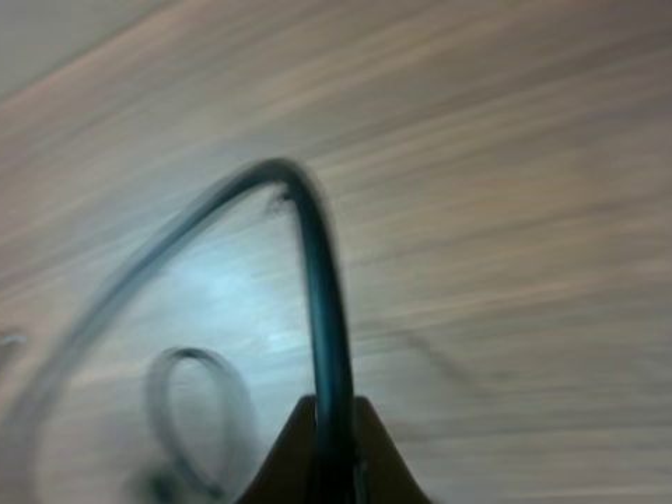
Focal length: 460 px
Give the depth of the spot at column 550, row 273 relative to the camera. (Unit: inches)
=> I'd say 12.0 in.
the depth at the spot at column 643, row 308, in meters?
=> Its depth is about 0.280 m.
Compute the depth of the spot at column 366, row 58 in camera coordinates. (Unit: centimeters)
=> Maybe 38.5 cm.
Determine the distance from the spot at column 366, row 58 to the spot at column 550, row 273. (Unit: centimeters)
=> My estimate is 23.0 cm.
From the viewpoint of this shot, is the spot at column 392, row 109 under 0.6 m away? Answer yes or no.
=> yes
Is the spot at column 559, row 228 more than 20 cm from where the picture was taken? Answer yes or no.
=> yes
